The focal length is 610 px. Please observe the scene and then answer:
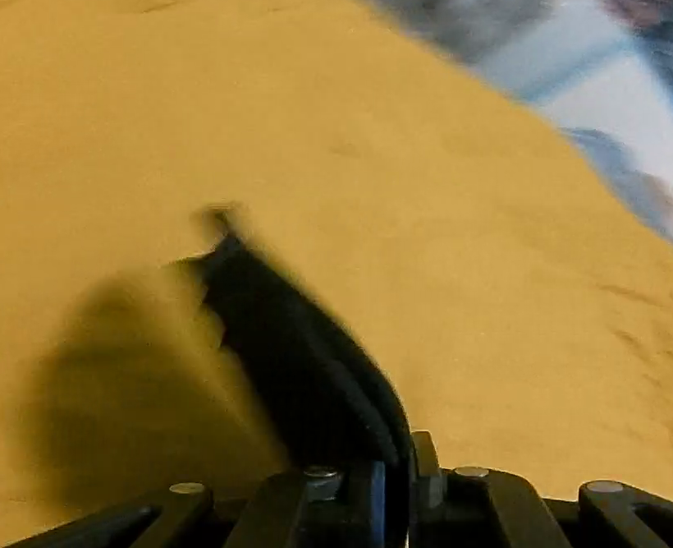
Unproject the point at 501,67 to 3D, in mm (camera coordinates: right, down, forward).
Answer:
(527, -678, 1846)

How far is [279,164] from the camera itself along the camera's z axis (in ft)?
1.009

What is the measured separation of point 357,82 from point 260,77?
0.411 ft

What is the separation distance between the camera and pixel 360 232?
0.351m

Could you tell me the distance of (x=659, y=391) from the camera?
99.9cm

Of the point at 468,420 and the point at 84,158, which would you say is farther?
the point at 468,420

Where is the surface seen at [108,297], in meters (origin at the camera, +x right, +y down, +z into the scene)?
(-0.077, 0.008, 0.195)

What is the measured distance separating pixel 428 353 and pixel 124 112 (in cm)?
21.8

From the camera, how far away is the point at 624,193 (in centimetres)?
119.7

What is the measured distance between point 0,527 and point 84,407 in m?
0.049

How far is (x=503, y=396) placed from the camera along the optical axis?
41.7cm

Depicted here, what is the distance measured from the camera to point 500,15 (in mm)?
1747

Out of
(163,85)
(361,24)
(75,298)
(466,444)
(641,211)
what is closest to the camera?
(75,298)

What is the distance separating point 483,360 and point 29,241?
0.325 m

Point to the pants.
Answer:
(309, 360)

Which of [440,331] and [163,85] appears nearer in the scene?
[163,85]

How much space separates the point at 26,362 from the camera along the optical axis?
0.160 metres

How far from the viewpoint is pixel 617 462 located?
58.2cm
